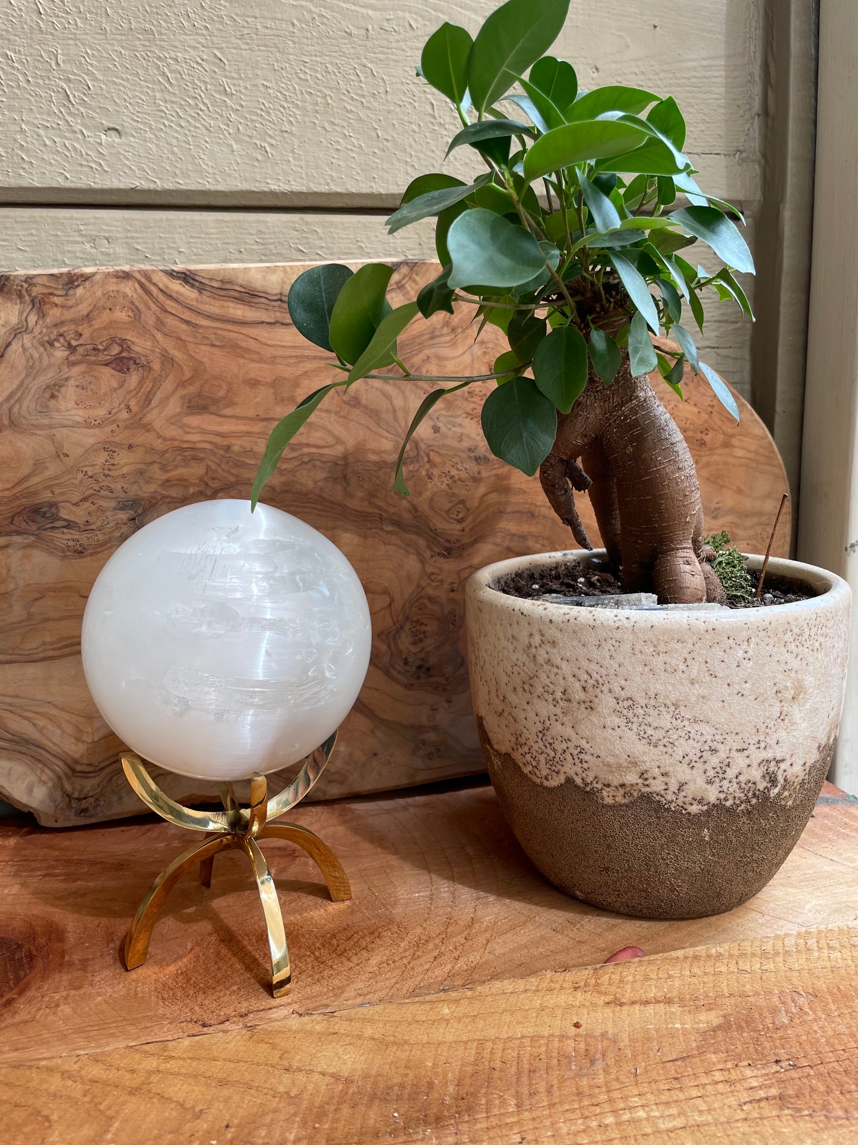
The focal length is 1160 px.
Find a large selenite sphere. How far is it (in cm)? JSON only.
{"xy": [225, 640], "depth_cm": 33.9}
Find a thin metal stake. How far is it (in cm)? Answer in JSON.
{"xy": [770, 544], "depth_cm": 39.6}
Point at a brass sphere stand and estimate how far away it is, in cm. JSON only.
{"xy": [240, 838], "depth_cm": 38.4}
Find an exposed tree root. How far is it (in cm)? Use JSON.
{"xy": [634, 488], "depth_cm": 39.0}
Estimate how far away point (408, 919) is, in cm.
38.5
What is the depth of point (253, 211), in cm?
46.8
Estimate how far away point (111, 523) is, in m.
0.43
